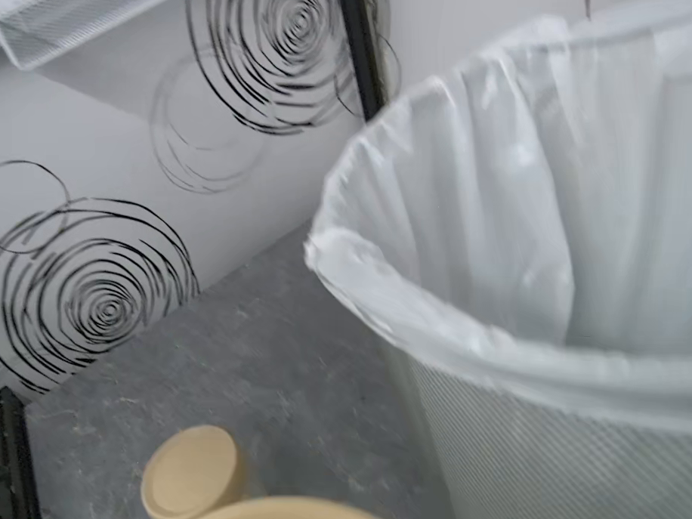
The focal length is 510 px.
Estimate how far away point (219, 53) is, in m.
0.730
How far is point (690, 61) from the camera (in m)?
0.271
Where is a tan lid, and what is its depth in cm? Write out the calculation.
Position in the image: (196, 467)
Edge pixels: (142, 497), (240, 452)
Apparent size = √((240 − 142)² + (497 − 452)²) = 108 px
Real size ≈ 8.1 cm
Depth = focal length × real size / apparent size = 510 × 8.1 / 108 = 38.2 cm
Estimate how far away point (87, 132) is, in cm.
68.9
